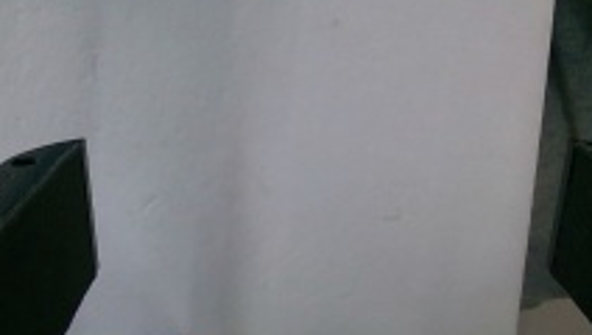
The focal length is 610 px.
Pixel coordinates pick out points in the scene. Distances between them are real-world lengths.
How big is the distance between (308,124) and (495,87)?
78 millimetres

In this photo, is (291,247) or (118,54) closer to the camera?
(118,54)

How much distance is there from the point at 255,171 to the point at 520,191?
0.113 metres

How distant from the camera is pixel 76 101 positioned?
22.7 centimetres

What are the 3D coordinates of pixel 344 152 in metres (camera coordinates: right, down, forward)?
(0.019, -0.006, 0.246)

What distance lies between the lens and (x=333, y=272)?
25.5 centimetres

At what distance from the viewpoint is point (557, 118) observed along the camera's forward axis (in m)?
0.364

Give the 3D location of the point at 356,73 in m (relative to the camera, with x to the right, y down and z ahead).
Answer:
(0.023, -0.037, 0.240)

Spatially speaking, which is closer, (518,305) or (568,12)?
(518,305)

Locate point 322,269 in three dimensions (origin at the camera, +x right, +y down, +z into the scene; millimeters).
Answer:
(11, 42, 254)

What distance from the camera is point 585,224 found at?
9.7 centimetres

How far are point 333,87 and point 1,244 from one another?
0.180 m

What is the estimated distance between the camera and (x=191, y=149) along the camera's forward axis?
0.237 metres

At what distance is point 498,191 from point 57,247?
0.208 m

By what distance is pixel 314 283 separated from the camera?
0.255 meters

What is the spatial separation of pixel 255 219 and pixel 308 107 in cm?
5.0

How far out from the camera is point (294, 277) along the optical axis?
25.3cm

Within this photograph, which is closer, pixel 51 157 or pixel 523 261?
pixel 51 157

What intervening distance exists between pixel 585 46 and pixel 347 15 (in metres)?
0.195

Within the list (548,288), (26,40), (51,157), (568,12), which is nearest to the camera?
(51,157)

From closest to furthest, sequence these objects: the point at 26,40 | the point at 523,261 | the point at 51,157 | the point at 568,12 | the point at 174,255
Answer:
the point at 51,157 → the point at 26,40 → the point at 174,255 → the point at 523,261 → the point at 568,12

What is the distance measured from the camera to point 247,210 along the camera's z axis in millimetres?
244

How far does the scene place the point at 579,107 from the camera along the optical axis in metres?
0.363
